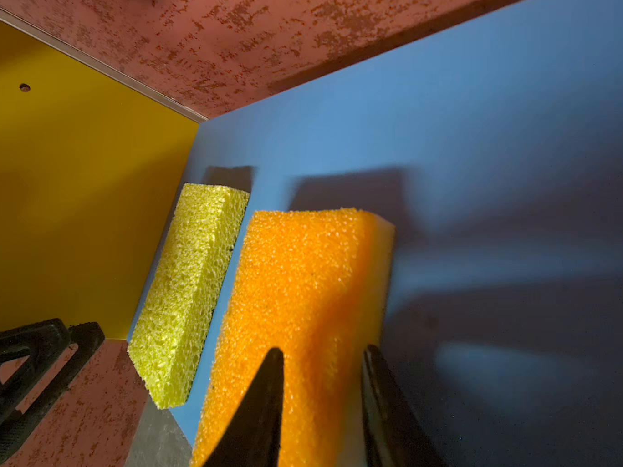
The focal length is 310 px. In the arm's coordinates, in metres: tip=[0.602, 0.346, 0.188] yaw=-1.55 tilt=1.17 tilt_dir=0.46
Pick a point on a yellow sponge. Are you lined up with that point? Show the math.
Yellow sponge: pixel (166, 344)
Spot straight below the gripper: (318, 366)
Gap right in the image ~ -0.129 m
Gap up in the image ~ 0.014 m
Image right, in the arm's axes = (cos(yaw), sin(yaw)) = (cos(-1.55), sin(-1.55)) = (0.021, -1.000)
Image up, in the arm's axes = (-sin(yaw), cos(yaw)) = (1.000, 0.021)
Move = gap right * image right + gap up * image up = -0.129 * (0.021, -1.000) + 0.014 * (1.000, 0.021) = (0.011, 0.129) m
Goal = tip + move = (0.602, 0.346) + (0.011, 0.129) = (0.613, 0.475) m
Distance to move = sqrt(0.011**2 + 0.129**2) = 0.129 m
Lined up (within 0.02 m)? 0.129 >= 0.02, so no
